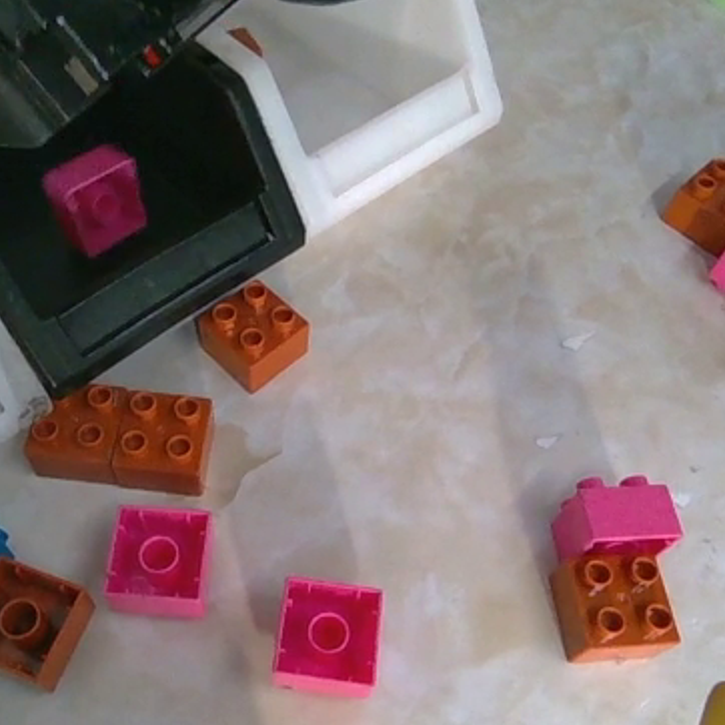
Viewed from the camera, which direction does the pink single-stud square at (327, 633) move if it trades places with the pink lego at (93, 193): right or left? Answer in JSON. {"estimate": "left"}
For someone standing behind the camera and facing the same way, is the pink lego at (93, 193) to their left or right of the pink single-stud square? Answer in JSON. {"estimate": "left"}
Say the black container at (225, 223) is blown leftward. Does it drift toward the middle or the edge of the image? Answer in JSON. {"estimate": "the edge"}
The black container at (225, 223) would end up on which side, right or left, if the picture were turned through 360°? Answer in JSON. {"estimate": "left"}
